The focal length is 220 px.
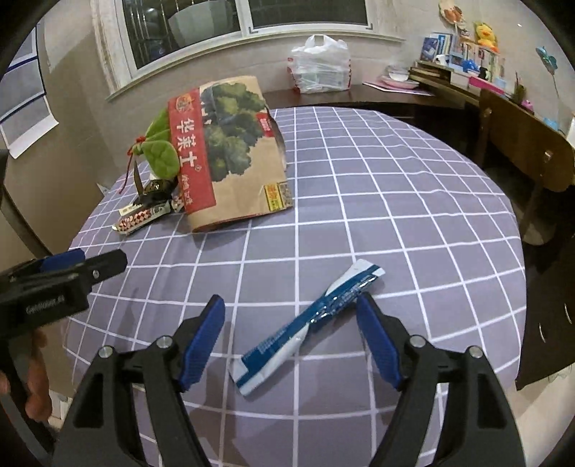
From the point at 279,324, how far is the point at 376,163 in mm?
196

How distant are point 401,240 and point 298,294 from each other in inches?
3.37

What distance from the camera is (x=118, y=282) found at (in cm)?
15.5

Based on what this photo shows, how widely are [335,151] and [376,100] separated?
60.2cm

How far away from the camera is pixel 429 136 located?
0.875ft

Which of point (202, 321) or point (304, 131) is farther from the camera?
point (304, 131)

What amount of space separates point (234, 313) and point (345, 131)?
28.5cm

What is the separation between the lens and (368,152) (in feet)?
0.787

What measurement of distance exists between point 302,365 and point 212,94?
0.235 m

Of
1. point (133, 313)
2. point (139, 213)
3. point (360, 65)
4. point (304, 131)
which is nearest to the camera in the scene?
point (133, 313)

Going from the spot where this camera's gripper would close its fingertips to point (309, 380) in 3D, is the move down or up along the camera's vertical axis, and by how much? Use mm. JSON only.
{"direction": "down", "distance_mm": 35}

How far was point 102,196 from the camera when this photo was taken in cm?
76.5

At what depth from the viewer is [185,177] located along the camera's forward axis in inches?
6.36

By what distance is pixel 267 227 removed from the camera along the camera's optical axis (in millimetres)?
175

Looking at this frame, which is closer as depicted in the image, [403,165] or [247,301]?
[247,301]

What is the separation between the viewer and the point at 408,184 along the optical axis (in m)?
0.191

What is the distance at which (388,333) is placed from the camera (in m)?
0.076

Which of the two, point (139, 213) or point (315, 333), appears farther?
point (139, 213)

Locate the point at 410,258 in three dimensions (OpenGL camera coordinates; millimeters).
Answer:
(84, -13, -136)

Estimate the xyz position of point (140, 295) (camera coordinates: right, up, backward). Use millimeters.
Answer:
(-119, -44, -144)

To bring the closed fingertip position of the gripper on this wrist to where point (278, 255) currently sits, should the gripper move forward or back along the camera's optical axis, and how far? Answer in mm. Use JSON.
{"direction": "forward", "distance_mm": 26}

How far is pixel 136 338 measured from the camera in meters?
0.119

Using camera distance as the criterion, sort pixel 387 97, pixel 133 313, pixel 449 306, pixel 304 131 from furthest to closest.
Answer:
pixel 387 97
pixel 304 131
pixel 133 313
pixel 449 306

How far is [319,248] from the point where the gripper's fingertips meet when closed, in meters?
0.045

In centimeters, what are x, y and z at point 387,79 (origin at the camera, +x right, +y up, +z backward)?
(48.9, 80.4, -79.8)

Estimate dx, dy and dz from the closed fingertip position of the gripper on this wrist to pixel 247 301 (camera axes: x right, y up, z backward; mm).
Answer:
(-28, -2, -5)

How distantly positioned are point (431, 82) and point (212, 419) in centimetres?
121.8
